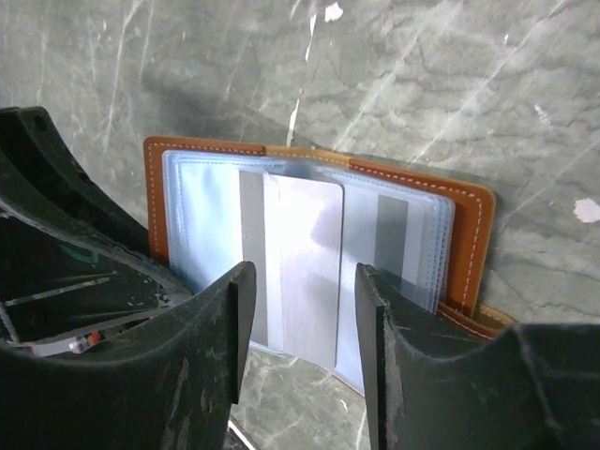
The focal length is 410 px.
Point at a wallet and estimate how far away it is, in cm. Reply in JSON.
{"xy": [308, 211], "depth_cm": 16.2}
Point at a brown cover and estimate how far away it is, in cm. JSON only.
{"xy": [469, 314], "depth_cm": 13.8}
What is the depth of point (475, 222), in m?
0.128
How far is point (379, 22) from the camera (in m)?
0.143
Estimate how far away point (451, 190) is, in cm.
13.1
